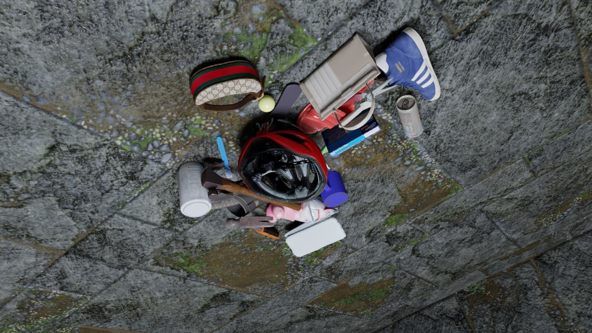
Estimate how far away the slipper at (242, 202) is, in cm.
126.5
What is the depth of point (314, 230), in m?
1.428
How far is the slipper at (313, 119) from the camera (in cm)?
106.3
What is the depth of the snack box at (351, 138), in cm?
113.8
